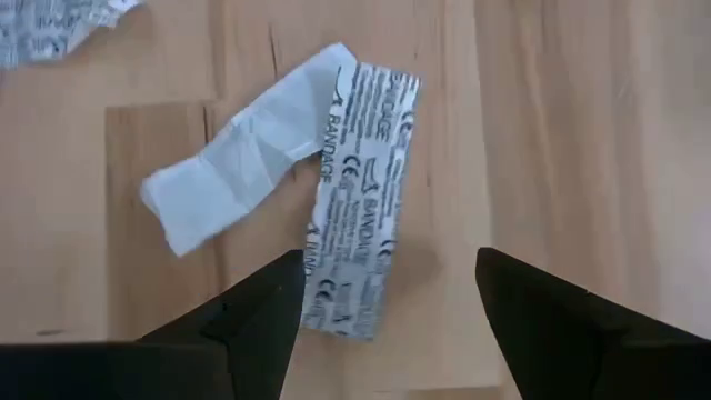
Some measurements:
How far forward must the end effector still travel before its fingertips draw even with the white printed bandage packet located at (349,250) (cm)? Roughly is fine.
1 cm.
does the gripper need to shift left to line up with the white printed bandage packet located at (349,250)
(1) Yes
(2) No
(1)
